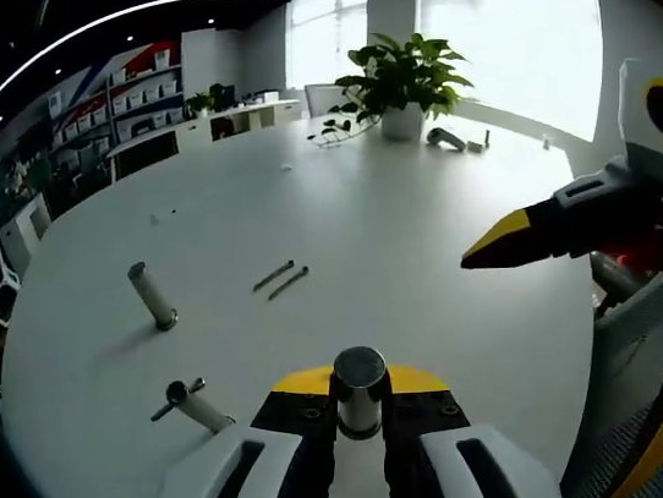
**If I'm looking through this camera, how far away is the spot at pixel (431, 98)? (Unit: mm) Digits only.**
580

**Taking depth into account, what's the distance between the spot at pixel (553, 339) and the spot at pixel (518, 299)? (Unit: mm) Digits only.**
60

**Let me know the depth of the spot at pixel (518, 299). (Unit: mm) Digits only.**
205

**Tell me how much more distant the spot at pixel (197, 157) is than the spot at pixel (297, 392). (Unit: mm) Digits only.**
628

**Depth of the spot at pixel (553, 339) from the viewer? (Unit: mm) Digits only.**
159

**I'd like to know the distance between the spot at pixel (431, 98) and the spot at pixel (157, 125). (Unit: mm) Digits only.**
5408

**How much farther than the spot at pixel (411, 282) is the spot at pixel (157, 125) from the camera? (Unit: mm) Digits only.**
3578

